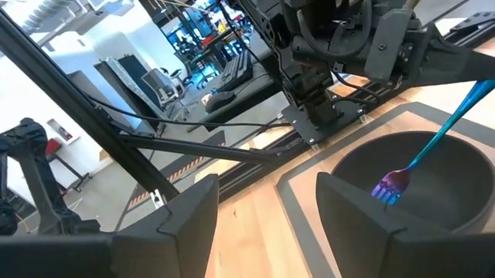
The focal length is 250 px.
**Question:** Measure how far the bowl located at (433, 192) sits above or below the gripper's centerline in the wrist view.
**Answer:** In the wrist view, the vertical jog that puts the tool tip in line with the bowl located at (433, 192) is 3.9 in down.

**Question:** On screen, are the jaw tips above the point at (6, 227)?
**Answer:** Yes.

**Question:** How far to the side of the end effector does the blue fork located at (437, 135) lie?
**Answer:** The lateral move that lines the hand up with the blue fork located at (437, 135) is 7.4 in right.

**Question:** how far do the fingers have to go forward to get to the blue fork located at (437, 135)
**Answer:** The gripper's remaining advance to be level with the blue fork located at (437, 135) is 5.8 in.

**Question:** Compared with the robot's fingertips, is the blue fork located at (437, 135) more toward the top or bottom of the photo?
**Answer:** The blue fork located at (437, 135) is nearer the top of the photo than the robot's fingertips.

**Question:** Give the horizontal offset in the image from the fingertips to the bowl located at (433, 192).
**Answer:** I need to move sideways to line up with the bowl located at (433, 192), and the move is 7.9 in right.

